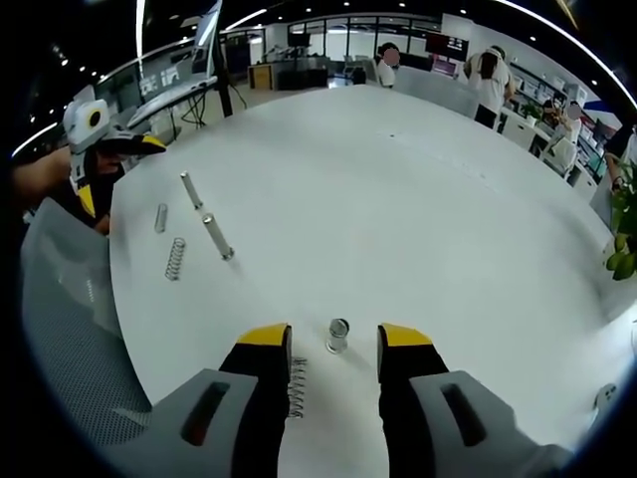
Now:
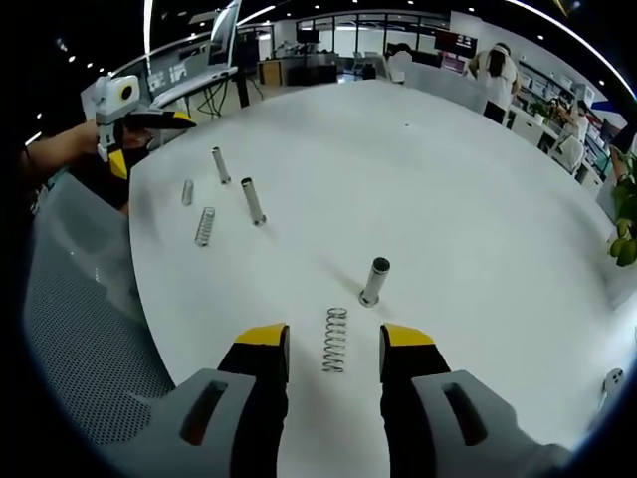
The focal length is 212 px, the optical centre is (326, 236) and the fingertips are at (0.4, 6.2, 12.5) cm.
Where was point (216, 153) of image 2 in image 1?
[186, 180]
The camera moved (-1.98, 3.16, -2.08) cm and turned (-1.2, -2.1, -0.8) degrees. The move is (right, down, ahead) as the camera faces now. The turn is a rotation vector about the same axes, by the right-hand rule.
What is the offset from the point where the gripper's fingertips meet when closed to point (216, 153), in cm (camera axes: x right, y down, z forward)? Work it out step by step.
In image 1: (186, 180)
Lens distortion: too large to triangulate
Estimated depth: about 24.8 cm
Right of the camera: about -15.2 cm
Down from the camera: about -11.4 cm
Offset = (right, down, depth) - fingertips = (-15.2, -11.4, 24.8) - (0.4, 6.2, 12.5) = (-15.6, -17.6, 12.3) cm
Between the fingers? no
